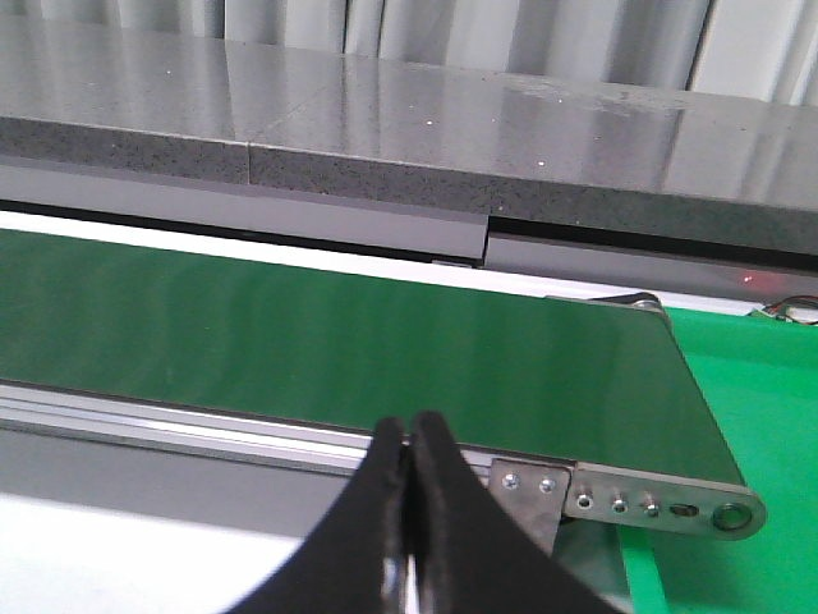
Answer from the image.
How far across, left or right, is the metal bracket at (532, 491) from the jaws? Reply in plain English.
The lateral offset of the metal bracket at (532, 491) from the gripper fingertips is 5.2 cm right.
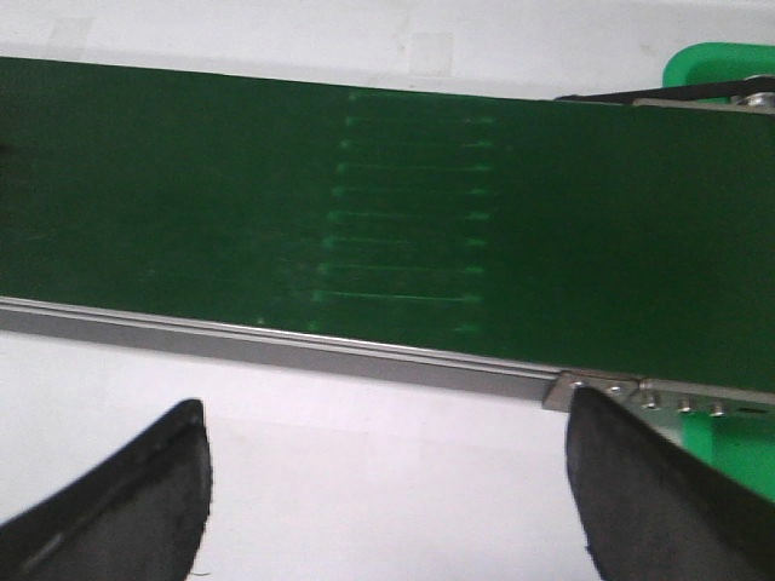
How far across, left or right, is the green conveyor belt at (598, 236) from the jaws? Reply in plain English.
The lateral offset of the green conveyor belt at (598, 236) from the gripper fingertips is 10.1 cm right.
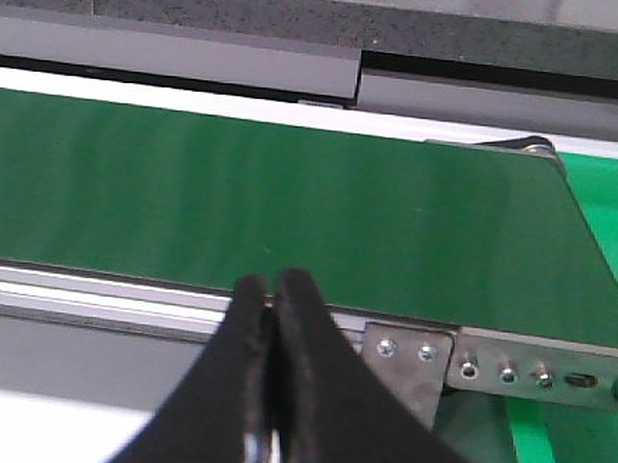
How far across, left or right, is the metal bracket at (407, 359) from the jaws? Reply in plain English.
The lateral offset of the metal bracket at (407, 359) from the gripper fingertips is 5.1 cm right.
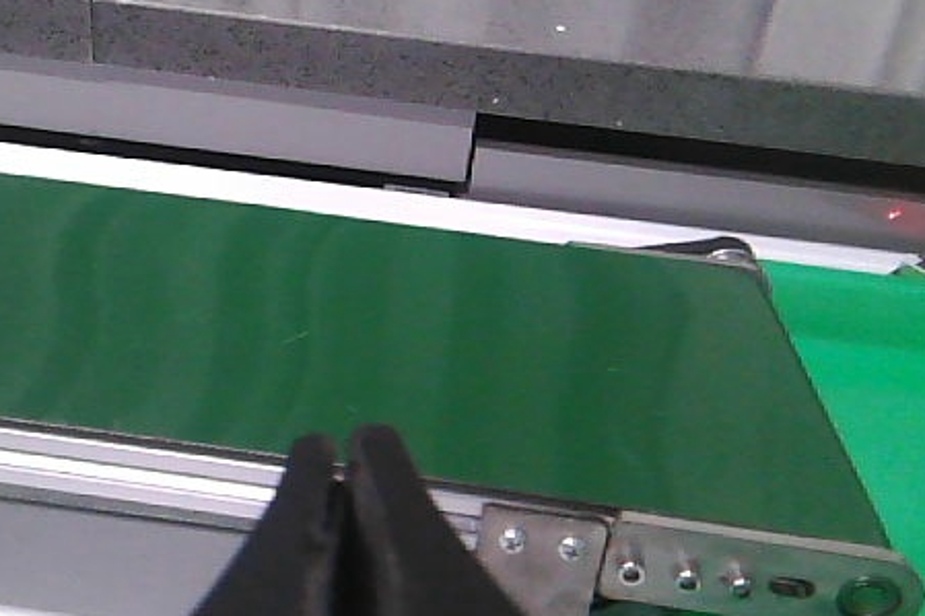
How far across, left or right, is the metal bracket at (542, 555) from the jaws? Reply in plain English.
The lateral offset of the metal bracket at (542, 555) from the gripper fingertips is 5.2 cm right.
